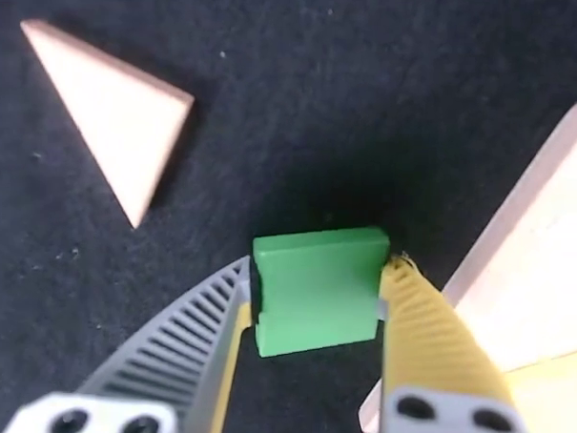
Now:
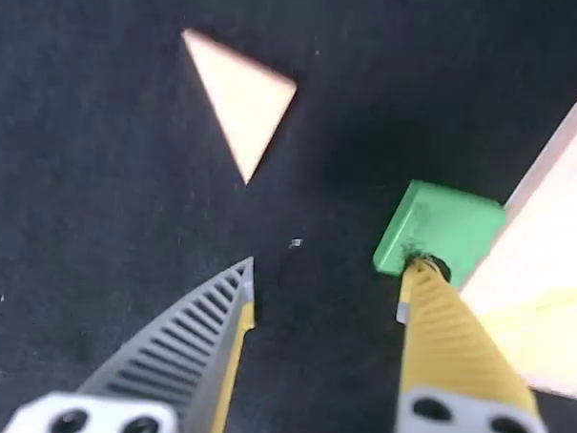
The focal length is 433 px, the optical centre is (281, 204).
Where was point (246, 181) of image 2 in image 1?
[135, 223]
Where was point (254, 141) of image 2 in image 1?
[140, 171]
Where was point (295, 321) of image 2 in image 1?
hidden
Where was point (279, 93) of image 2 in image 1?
[169, 109]
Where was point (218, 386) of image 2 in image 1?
on the gripper
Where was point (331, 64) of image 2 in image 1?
[240, 69]
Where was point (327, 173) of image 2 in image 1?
[248, 211]
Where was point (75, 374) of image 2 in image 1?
out of view
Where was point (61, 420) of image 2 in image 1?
on the gripper
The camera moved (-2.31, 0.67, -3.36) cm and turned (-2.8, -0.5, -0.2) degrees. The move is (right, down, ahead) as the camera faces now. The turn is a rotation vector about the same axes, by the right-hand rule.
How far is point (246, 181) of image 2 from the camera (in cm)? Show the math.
In image 1: (135, 223)
Lens distortion: small
Without the rotation = (135, 223) rotated by (2.8, 0.5, 0.2) degrees = (139, 201)
Parallax in x = 139 − 246 = -107 px
Pixels from centre = 139 − 281 = -142 px
Depth = (focal length × move right − pixels from centre × move ahead) / parallax = (433 × (-2.31) − (-142) × (-3.36)) / (-107) = (-1000.23 − 477.12) / (-107) = -1477.35 / (-107) = 13.8 cm
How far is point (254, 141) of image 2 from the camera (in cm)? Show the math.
In image 1: (140, 171)
Lens distortion: small
Without the rotation = (140, 171) rotated by (2.8, 0.5, 0.2) degrees = (144, 149)
Parallax in x = 144 − 254 = -110 px
Pixels from centre = 144 − 281 = -137 px
Depth = (focal length × move right − pixels from centre × move ahead) / parallax = (433 × (-2.31) − (-137) × (-3.36)) / (-110) = (-1000.23 − 460.32) / (-110) = -1460.55 / (-110) = 13.3 cm
